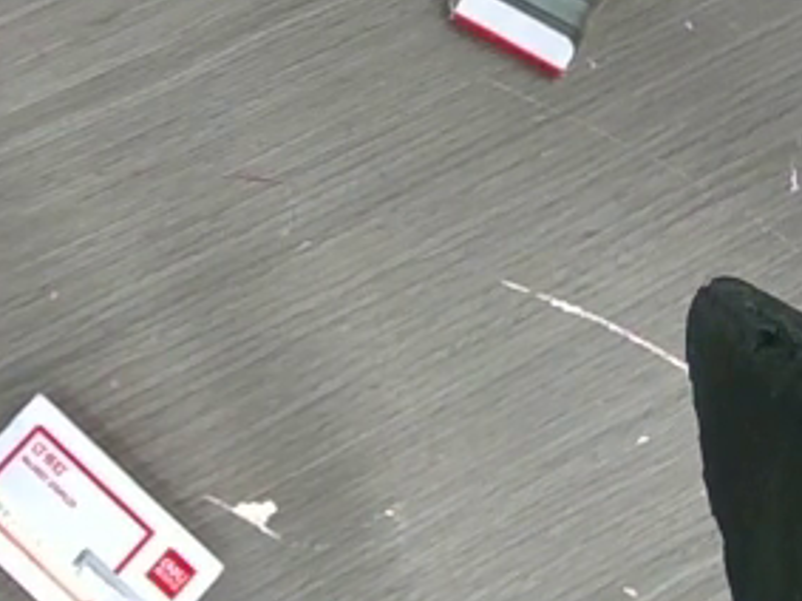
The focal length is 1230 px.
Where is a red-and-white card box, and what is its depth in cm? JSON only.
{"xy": [60, 520], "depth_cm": 32.0}
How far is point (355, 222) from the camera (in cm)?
35.8
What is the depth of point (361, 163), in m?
0.36
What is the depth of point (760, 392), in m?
0.12
